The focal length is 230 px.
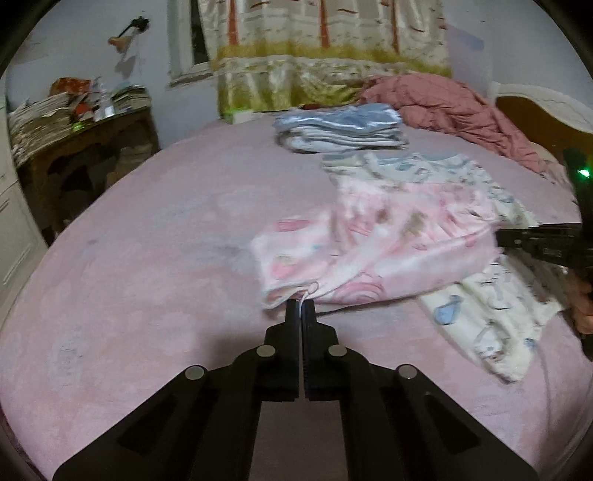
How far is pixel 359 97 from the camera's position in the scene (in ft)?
3.056

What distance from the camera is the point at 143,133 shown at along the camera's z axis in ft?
3.300

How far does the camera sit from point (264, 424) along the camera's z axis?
8.9cm

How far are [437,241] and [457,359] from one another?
0.089 meters

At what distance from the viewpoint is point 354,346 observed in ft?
0.407

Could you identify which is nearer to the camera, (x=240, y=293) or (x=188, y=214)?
(x=240, y=293)

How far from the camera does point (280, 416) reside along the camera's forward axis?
93mm

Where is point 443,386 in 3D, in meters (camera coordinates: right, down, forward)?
(0.087, 0.083, 0.094)

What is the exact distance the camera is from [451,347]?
113 mm

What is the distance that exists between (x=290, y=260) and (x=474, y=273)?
16.0 centimetres

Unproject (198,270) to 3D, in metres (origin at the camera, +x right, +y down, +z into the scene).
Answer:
(-0.082, 0.020, 0.180)

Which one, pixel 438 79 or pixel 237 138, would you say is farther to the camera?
pixel 438 79

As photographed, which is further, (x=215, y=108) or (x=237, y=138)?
(x=215, y=108)

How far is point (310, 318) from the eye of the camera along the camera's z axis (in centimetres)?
10.1

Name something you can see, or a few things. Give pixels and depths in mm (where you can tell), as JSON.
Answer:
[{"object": "pink pants", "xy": [371, 244]}, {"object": "dark cluttered table", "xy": [83, 144]}, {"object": "pink bed", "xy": [148, 259], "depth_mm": 191}, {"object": "white pants", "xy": [493, 318]}]

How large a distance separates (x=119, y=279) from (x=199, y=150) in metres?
0.462

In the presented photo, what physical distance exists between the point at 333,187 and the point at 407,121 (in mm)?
838

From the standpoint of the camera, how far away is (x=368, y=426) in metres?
0.042
